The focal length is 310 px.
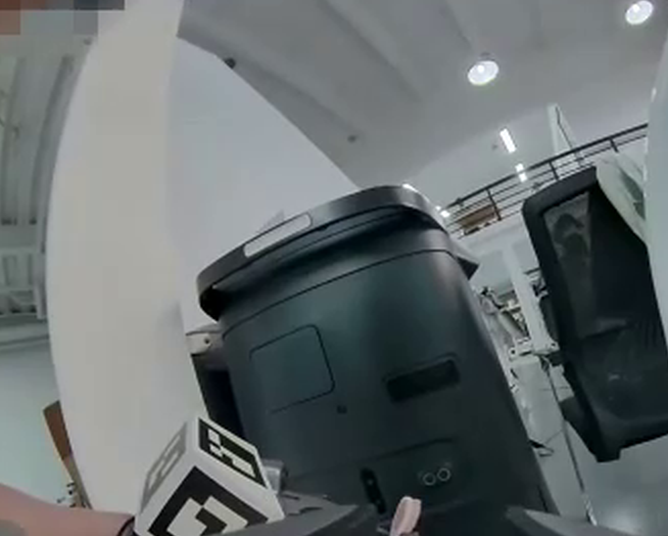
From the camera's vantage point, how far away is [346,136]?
20.464ft

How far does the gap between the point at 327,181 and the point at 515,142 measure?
175.45 inches

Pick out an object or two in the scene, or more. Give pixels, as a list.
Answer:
- toothbrush (403,512)

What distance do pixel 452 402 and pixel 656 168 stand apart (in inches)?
17.59

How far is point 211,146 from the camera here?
8.219 ft

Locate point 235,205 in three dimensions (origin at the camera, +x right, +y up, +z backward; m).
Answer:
(-0.695, 0.446, -2.350)

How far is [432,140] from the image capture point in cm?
609.7

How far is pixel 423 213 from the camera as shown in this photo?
52.9 centimetres

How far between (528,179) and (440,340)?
247.74 inches

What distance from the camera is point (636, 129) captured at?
11.981 feet

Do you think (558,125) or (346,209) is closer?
(346,209)

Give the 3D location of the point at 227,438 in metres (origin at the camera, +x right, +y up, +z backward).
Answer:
(-0.080, -0.110, -0.199)

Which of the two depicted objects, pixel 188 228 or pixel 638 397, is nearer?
pixel 638 397

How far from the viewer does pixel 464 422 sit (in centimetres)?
41.6

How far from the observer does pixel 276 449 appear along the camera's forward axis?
0.533 meters

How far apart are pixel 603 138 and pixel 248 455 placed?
6.548 meters

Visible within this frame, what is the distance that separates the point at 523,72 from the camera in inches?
181.20

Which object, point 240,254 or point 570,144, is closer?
point 240,254
